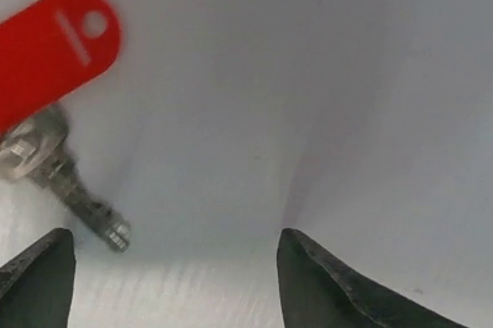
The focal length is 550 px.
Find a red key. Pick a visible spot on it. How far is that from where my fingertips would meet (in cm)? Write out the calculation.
Where the fingertips would meet: pixel (174, 239), depth ≈ 14.9 cm
Red key: pixel (50, 48), depth ≈ 13.2 cm
Ahead = object depth - fingertip depth = 13.2 - 14.9 = -1.7 cm
Right of the fingertips ≈ -3.0 cm
Down from the fingertips ≈ -4.8 cm
Straight-line distance = sqrt(ahead^2 + right^2 + down^2) = sqrt((-1.7)^2 + (-3.0)^2 + (-4.8)^2) = 5.9 cm
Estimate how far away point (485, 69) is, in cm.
14.2
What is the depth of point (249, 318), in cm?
16.3
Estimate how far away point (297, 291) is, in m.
0.126
